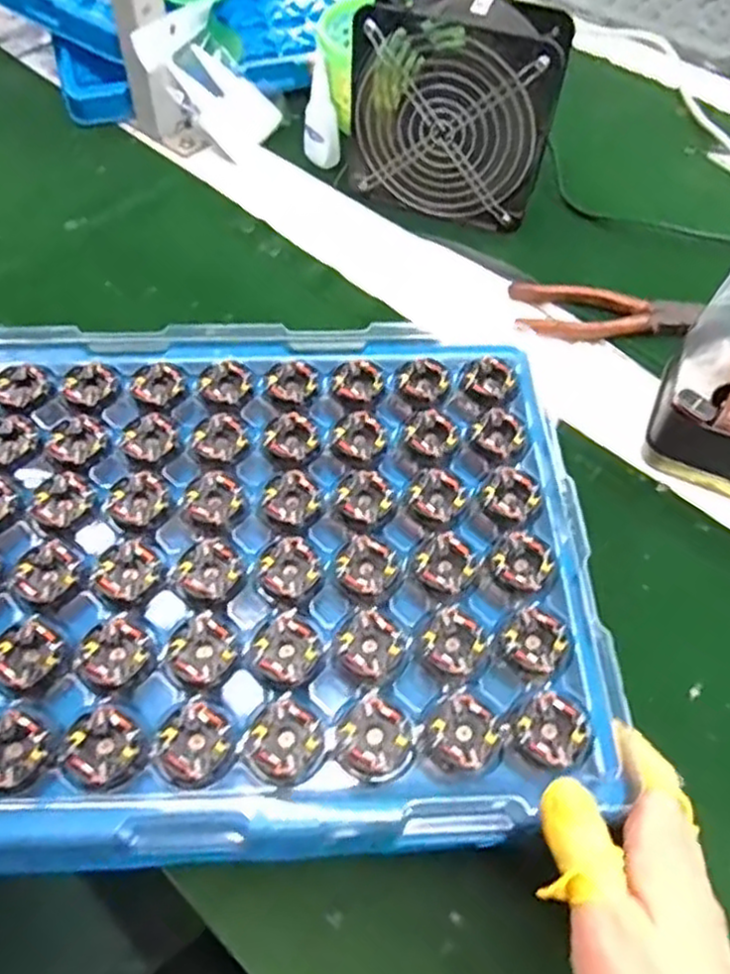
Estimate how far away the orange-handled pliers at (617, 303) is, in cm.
52.6
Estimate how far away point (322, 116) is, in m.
0.593
